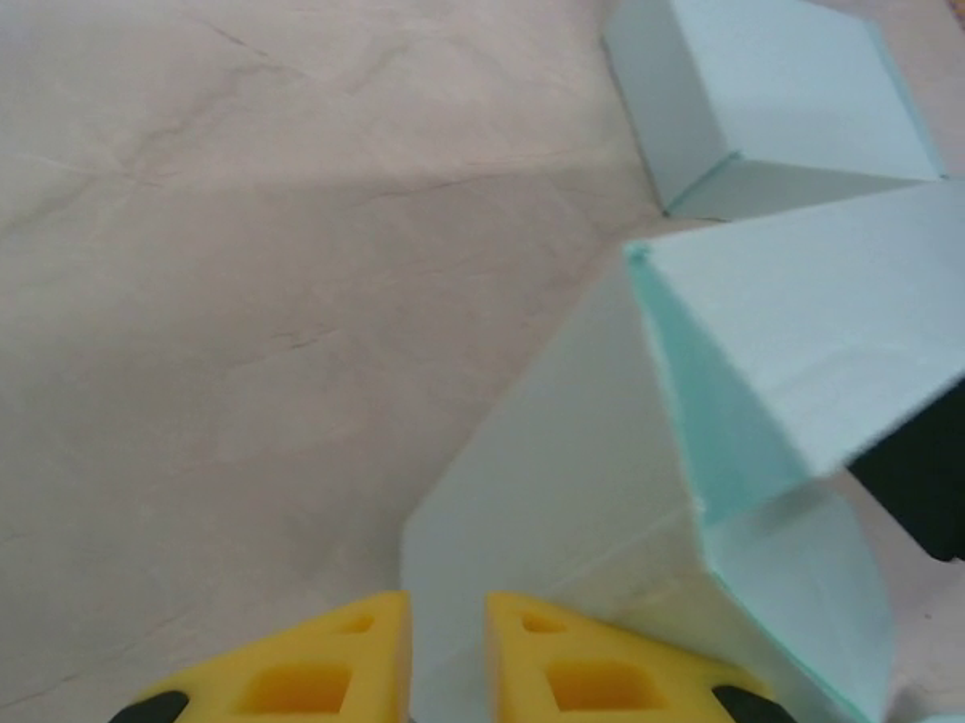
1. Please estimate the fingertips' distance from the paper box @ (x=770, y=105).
Around 27.0 centimeters
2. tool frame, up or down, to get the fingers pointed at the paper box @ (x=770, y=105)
Up
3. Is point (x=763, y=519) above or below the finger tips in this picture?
Above
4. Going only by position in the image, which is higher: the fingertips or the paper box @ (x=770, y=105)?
The paper box @ (x=770, y=105)
